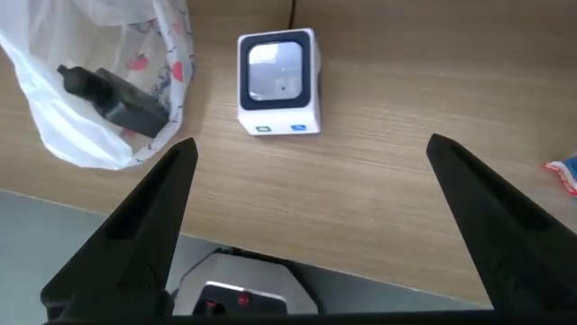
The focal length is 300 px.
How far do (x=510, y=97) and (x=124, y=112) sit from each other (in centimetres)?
45.4

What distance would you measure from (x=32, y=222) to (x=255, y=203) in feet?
4.908

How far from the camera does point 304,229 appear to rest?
1.156 feet

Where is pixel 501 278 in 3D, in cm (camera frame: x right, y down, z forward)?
(5.9, 3.3, 8.1)

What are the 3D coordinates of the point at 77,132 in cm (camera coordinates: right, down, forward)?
(-24.6, -3.3, 34.2)

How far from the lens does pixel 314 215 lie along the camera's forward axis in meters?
0.353

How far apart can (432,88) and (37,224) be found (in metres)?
1.673

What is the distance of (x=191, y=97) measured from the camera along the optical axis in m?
0.424

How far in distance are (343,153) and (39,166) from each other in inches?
18.15

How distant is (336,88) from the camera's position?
15.00 inches

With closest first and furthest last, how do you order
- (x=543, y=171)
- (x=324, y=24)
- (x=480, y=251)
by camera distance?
(x=480, y=251) < (x=543, y=171) < (x=324, y=24)

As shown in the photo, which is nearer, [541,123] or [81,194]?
[541,123]

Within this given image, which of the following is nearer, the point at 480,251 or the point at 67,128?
the point at 480,251

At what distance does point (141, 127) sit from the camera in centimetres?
38.3

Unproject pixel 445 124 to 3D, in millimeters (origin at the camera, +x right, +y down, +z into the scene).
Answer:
(186, -43, 345)

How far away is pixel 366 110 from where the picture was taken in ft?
1.205

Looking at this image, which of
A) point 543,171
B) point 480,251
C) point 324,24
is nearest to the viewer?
point 480,251

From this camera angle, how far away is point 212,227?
37.6 centimetres

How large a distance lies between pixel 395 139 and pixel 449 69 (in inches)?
4.29

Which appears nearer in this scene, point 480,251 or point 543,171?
point 480,251

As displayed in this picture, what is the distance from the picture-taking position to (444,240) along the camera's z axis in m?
0.319

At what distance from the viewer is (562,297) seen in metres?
0.064

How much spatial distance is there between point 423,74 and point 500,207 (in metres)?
0.324
